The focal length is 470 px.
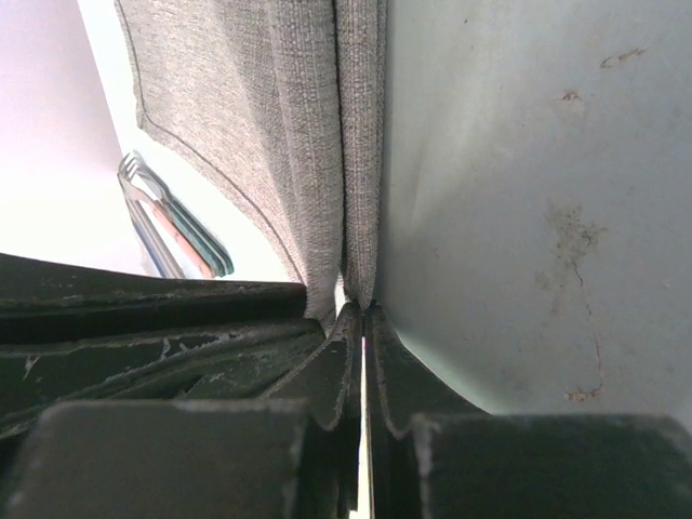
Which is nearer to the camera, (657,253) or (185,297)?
(657,253)

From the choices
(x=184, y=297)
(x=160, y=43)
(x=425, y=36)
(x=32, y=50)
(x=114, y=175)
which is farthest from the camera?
(x=114, y=175)

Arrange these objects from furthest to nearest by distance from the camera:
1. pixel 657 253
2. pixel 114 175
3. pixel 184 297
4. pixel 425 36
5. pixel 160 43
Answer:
pixel 114 175, pixel 160 43, pixel 184 297, pixel 425 36, pixel 657 253

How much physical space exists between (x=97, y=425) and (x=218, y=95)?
0.561ft

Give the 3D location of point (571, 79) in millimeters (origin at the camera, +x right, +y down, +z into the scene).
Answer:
(35, -28, 70)

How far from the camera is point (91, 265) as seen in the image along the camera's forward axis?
2.257ft

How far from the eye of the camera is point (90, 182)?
617 mm

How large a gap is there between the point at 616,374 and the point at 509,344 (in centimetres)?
2.5

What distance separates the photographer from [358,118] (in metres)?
0.111

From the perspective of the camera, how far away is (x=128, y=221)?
2.235 feet

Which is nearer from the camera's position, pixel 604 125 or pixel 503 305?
pixel 604 125

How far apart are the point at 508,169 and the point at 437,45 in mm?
29

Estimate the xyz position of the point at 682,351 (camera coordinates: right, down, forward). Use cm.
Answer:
(5.3, 1.4, 7.0)

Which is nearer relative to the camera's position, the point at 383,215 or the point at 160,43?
the point at 383,215

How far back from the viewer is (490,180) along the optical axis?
0.092 m

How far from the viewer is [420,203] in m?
0.113

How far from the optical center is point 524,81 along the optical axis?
7.8 centimetres

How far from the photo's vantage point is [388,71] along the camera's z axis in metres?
0.107

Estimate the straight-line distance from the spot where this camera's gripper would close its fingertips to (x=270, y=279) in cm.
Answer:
9.5

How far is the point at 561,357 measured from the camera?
0.091m

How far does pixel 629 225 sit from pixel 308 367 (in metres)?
0.063

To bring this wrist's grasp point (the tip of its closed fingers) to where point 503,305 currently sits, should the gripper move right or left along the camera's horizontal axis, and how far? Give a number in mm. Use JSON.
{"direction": "right", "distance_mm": 28}

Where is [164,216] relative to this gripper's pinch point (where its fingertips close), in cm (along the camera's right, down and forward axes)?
(-15.1, -5.1, 23.1)

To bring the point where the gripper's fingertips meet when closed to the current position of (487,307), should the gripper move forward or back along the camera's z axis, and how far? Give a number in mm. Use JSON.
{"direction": "back", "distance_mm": 44}

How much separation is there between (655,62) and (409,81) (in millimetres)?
52

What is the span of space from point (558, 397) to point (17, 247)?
2.283 feet

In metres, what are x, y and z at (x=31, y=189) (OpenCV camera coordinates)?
(-0.381, -0.085, 0.581)
